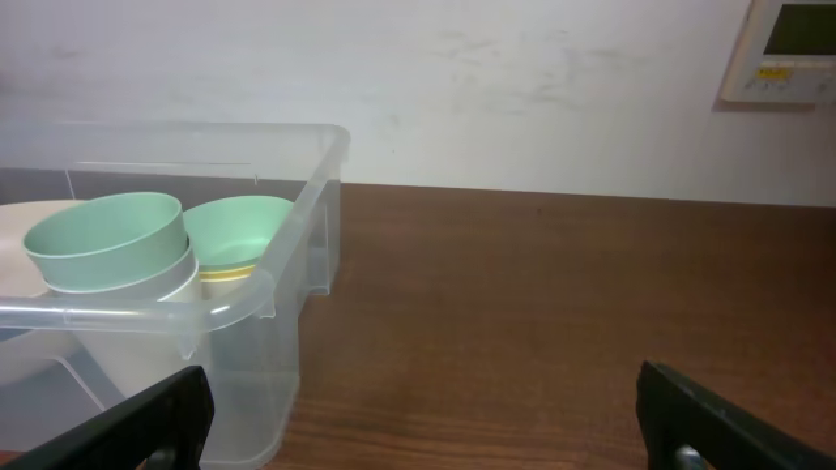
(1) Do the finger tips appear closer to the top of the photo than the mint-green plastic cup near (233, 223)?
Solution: No.
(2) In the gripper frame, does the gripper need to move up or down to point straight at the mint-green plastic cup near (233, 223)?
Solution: It's down.
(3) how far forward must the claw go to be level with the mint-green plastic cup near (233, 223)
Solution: Approximately 12.1 in.
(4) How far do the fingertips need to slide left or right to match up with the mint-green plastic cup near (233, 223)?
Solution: Roughly 7.1 in left.
